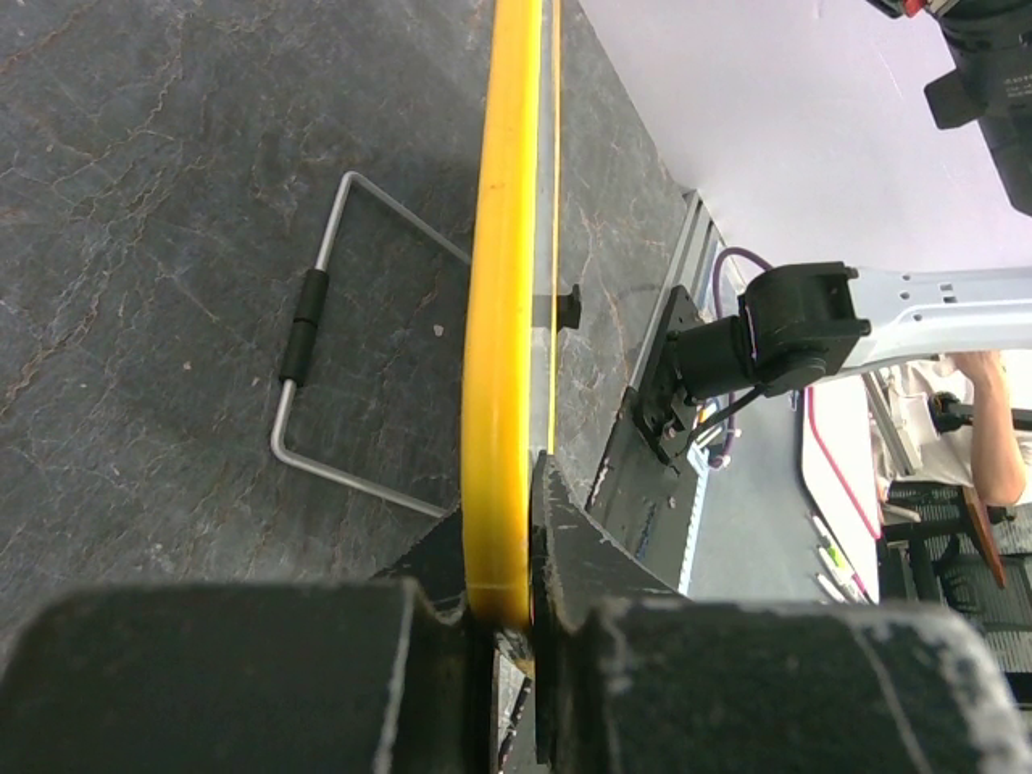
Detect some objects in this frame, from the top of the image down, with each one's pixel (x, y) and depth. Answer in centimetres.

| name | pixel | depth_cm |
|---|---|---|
| white board | [837, 466] | 91.8 |
| black office chair | [934, 502] | 383.8 |

